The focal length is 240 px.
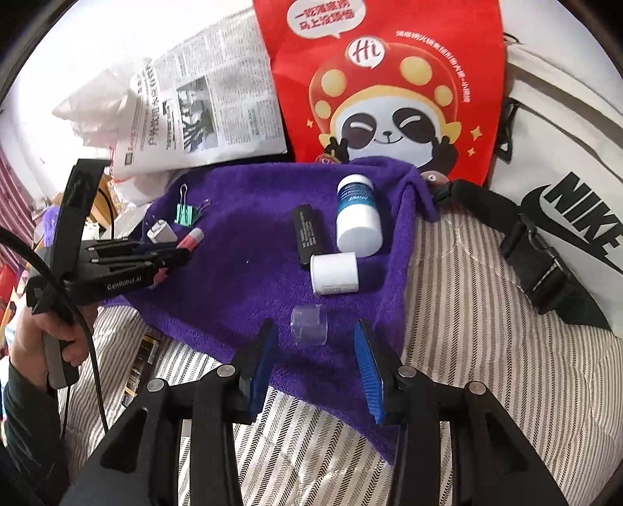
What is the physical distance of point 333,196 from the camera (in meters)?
0.24

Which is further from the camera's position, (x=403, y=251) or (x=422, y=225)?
(x=422, y=225)

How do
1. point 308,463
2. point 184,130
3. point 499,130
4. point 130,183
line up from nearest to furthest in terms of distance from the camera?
1. point 308,463
2. point 499,130
3. point 184,130
4. point 130,183

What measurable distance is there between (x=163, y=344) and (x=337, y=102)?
0.920ft

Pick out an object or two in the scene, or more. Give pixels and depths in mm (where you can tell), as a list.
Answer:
- clear plastic cap [310, 325]
- black tube [307, 232]: 207 mm
- small white roll [334, 273]: 158 mm
- blue-and-white bottle [357, 213]: 177 mm

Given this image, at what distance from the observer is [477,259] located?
0.18 meters

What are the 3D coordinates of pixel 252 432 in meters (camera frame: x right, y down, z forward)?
(-0.042, 0.109, 0.124)

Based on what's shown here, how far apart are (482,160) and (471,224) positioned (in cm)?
6.8

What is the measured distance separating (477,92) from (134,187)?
0.51 meters

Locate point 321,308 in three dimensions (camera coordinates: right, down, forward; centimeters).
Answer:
(0.3, 2.7, 14.6)

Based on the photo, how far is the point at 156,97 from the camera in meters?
0.23

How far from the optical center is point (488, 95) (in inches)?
5.04

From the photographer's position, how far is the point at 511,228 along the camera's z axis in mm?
159

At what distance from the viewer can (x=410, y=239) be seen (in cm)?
16.0

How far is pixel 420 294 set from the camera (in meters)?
0.17

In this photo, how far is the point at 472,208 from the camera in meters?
0.20

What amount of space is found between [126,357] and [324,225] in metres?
0.25

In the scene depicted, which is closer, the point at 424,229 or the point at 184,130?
the point at 424,229
